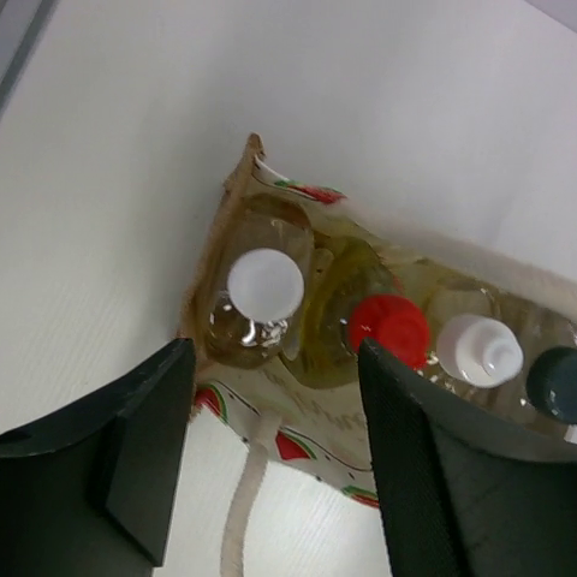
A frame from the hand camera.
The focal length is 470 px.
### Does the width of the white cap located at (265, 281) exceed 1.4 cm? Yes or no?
Yes.

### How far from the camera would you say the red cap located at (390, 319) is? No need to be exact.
18 cm.

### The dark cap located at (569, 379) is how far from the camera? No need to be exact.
21 cm.

